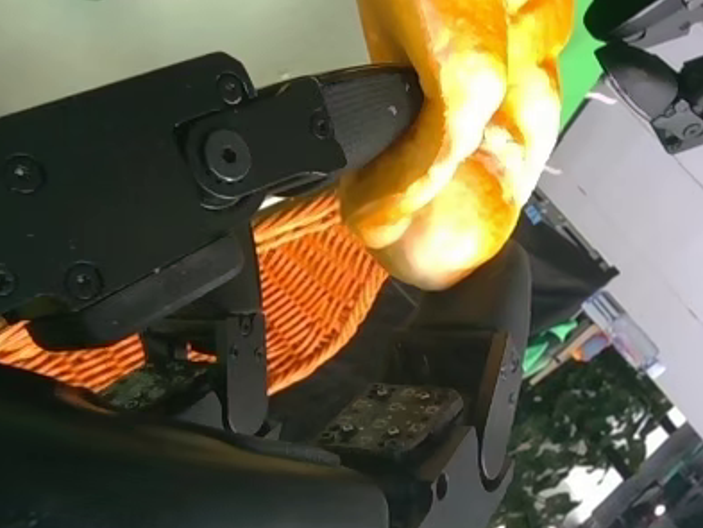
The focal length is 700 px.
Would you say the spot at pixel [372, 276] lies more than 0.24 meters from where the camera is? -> Yes.
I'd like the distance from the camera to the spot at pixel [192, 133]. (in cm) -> Around 8.0 centimeters.
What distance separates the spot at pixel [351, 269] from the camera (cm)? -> Around 42.6 centimeters.
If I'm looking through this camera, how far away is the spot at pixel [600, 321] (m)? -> Around 1.213 meters.
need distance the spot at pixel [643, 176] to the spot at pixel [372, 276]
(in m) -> Around 2.280 meters.
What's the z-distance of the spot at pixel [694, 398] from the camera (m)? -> Around 2.561 meters.
